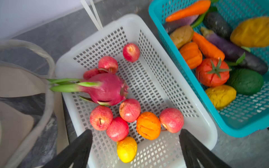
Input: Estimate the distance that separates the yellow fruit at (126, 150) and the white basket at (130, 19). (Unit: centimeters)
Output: 31.8 cm.
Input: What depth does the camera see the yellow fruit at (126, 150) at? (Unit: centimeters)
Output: 23.7 cm.
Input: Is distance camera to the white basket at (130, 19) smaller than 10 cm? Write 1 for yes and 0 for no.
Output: 0
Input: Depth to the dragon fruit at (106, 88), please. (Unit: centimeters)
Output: 23.2 cm.
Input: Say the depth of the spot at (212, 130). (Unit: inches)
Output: 7.3 in.
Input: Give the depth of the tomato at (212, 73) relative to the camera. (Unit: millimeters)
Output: 245 mm.
